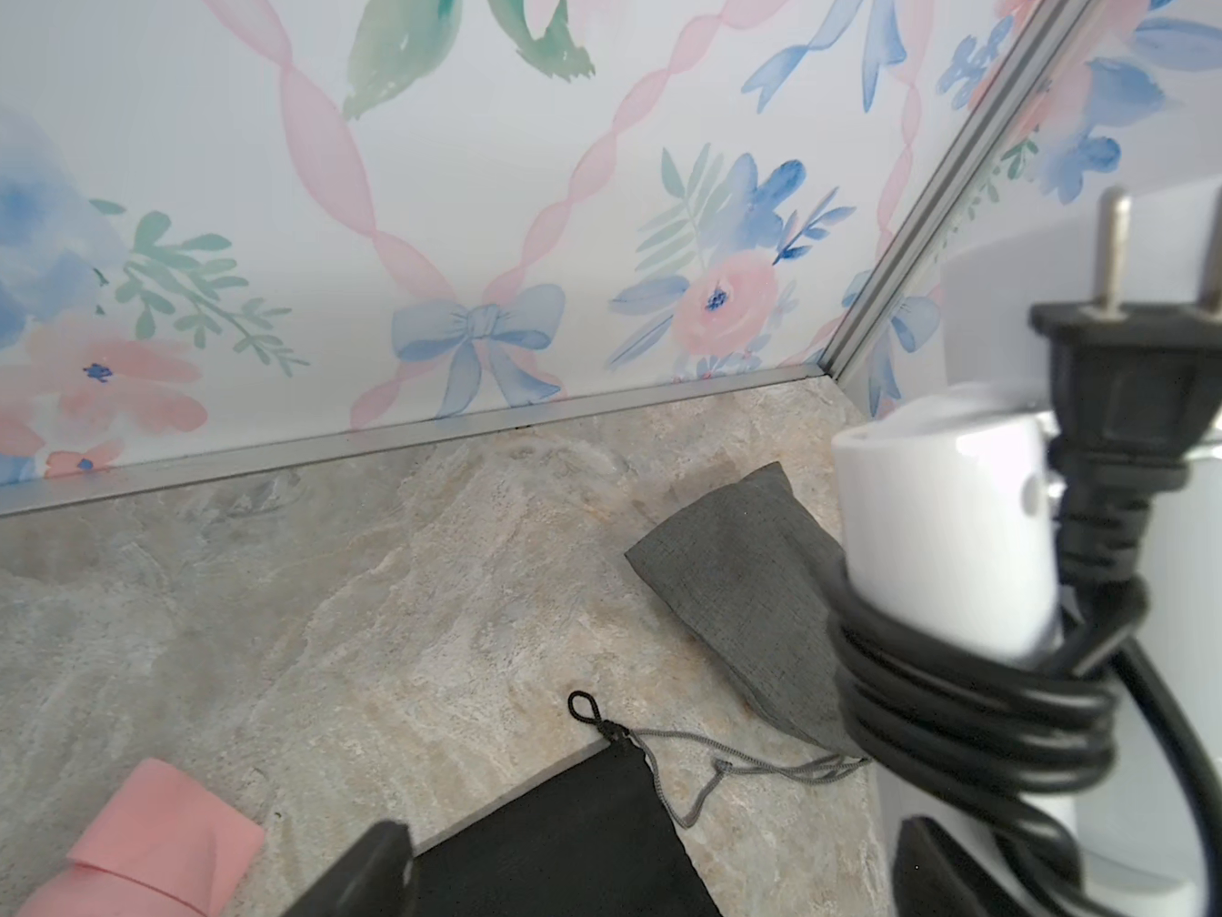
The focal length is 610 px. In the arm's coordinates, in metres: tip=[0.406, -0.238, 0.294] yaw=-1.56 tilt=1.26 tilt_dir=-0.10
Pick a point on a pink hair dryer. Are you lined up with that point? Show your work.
Pink hair dryer: pixel (120, 905)
Going straight down, the gripper lands: below the image
Gap right in the image ≈ -0.138 m
Gap up in the image ≈ 0.025 m
Image right, in the arm's axes = (cos(yaw), sin(yaw)) = (cos(-1.56), sin(-1.56)) = (0.011, -1.000)
Image up, in the arm's axes = (-sin(yaw), cos(yaw)) = (1.000, 0.011)
Move = gap right × image right + gap up × image up = -0.138 × (0.011, -1.000) + 0.025 × (1.000, 0.011) = (0.023, 0.138) m
New position = tip + move = (0.406, -0.238) + (0.023, 0.138) = (0.429, -0.100) m
Distance to move = √(0.023² + 0.138²) = 0.140 m
Lined up (within 0.02 m)? 0.140 ≥ 0.02, so no
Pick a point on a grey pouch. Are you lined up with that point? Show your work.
Grey pouch: pixel (753, 584)
Going straight down, the gripper lands: below the image
Gap right in the image ≈ 0.151 m
Gap up in the image ≈ 0.236 m
Image right, in the arm's axes = (cos(yaw), sin(yaw)) = (cos(-1.56), sin(-1.56)) = (0.011, -1.000)
Image up, in the arm's axes = (-sin(yaw), cos(yaw)) = (1.000, 0.011)
Move = gap right × image right + gap up × image up = 0.151 × (0.011, -1.000) + 0.236 × (1.000, 0.011) = (0.238, -0.148) m
New position = tip + move = (0.406, -0.238) + (0.238, -0.148) = (0.644, -0.386) m
Distance to move = √(0.238² + (-0.148)²) = 0.280 m
Lined up (within 0.02 m)? 0.280 ≥ 0.02, so no
